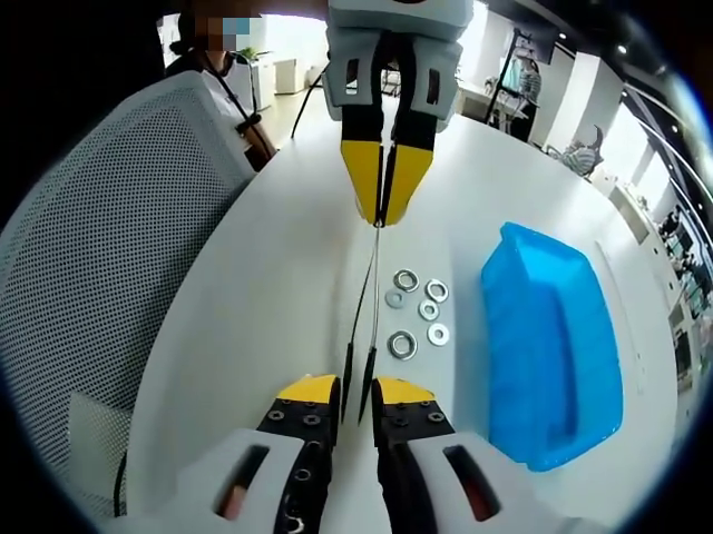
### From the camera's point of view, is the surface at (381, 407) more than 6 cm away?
Yes

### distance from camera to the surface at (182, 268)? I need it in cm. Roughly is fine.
18 cm

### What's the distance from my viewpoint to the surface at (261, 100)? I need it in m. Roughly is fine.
2.36 m

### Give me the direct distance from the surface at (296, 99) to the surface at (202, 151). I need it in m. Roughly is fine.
3.73 m

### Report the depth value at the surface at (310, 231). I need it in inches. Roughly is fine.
8 in

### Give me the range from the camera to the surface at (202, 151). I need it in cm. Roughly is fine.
18 cm

